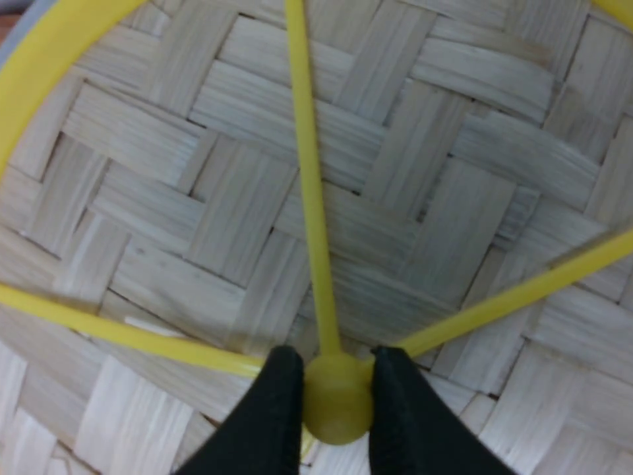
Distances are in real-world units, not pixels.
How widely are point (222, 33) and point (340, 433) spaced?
83 millimetres

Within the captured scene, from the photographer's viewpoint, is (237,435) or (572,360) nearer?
(237,435)

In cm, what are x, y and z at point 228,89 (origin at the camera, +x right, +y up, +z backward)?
(-1.8, 3.1, -12.4)

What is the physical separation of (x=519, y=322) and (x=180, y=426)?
0.073 meters

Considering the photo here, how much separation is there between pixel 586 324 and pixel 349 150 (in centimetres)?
5.8

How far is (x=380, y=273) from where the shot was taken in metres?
0.117

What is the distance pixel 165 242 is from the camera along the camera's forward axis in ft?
0.406

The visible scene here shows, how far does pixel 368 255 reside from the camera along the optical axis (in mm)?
117

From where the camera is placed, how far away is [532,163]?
118 millimetres

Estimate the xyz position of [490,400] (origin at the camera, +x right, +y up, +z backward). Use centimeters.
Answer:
(3.5, -3.2, -11.8)

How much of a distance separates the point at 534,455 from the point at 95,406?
0.093m

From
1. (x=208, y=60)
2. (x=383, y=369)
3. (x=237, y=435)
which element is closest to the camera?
(x=237, y=435)

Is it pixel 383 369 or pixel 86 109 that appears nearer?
pixel 383 369

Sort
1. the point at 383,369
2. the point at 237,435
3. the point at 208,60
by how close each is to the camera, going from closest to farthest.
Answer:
the point at 237,435
the point at 383,369
the point at 208,60

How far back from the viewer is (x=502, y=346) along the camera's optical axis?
11.7cm

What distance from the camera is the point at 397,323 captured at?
116 mm

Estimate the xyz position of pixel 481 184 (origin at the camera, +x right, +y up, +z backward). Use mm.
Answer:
(33, 10, -117)

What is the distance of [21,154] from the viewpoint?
0.137m

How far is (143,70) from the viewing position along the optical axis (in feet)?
0.425

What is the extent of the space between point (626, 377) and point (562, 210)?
3.5 cm

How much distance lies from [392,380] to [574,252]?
4.7 cm

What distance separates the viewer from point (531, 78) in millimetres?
120
